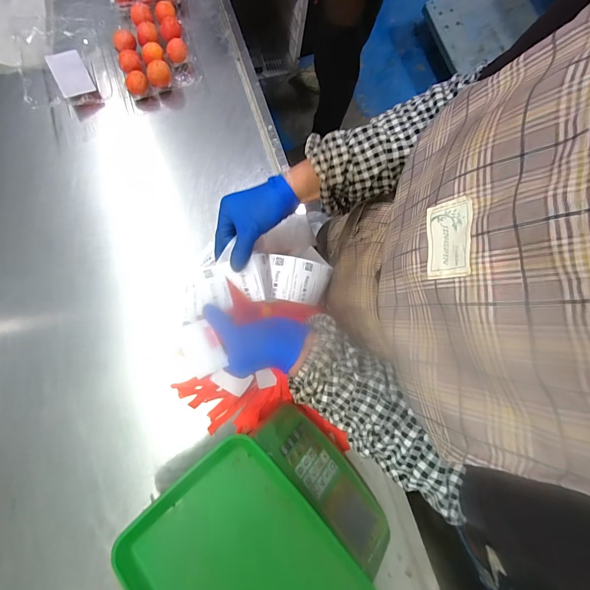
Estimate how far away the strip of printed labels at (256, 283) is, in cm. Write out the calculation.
Edge pixels: (184, 289), (330, 269)
Physical span ≈ 20.0 cm
Span in the image = √((330 − 184)² + (289 − 269)²) = 147 px
Focal length ≈ 330 px
Depth = focal length × physical span ÷ span in the image = 330 × 20.0 ÷ 147 = 44.9 cm
